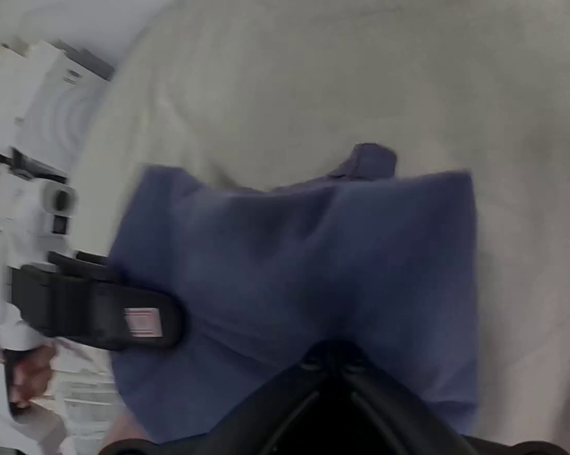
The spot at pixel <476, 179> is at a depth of 9.5 cm.
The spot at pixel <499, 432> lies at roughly 7.0 cm from the camera.
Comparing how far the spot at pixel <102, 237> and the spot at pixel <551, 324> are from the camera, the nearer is the spot at pixel <551, 324>.
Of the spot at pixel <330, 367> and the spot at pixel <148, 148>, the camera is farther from the spot at pixel <148, 148>.
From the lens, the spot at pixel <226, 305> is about 13.2 cm away.
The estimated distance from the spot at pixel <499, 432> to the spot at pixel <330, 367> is 7.0 cm.
